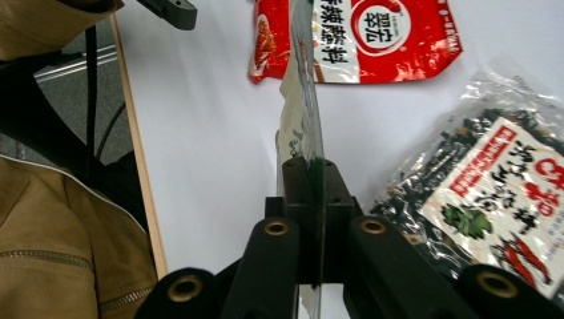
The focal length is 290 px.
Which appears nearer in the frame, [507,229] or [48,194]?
[507,229]

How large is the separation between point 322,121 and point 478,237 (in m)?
0.161

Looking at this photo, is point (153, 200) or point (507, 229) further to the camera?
point (153, 200)

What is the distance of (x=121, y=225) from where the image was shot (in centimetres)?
31.8

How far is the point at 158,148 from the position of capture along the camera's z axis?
0.288 m

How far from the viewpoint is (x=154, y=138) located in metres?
0.292

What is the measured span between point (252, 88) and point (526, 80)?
0.906 ft

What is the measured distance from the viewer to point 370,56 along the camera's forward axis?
307mm

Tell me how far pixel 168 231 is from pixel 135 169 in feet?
0.526

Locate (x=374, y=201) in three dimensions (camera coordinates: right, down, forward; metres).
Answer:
(0.077, 0.035, 0.240)

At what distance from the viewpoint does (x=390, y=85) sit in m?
0.298

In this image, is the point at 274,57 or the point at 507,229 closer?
the point at 507,229

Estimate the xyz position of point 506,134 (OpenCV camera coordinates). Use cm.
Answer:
(19.0, -2.1, 24.3)

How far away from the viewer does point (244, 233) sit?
0.254 meters

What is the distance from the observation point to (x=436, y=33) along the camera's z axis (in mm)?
296

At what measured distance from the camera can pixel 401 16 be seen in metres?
0.318
